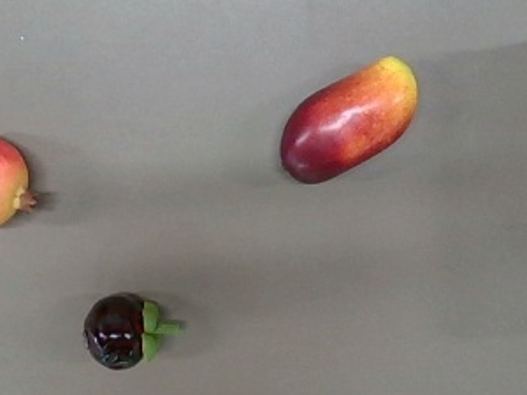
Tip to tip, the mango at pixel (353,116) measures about 11.4 cm.
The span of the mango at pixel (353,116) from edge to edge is 6.2 cm.
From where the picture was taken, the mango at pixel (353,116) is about 50.1 cm away.
